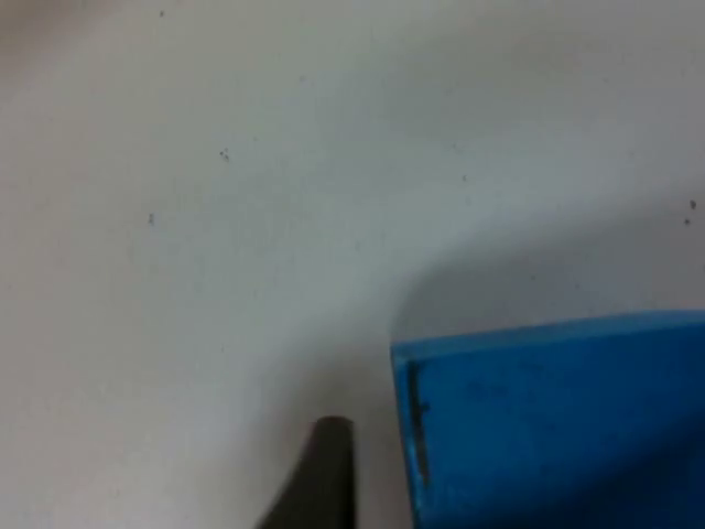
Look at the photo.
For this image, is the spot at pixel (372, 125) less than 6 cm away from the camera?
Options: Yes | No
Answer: No
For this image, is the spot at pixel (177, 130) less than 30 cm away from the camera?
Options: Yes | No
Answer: Yes
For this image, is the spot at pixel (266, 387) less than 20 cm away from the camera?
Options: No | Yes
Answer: Yes
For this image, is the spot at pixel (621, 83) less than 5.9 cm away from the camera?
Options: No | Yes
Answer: No
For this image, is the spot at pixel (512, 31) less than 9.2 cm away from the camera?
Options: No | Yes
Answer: No
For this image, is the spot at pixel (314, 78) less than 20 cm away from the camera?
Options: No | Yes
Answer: Yes
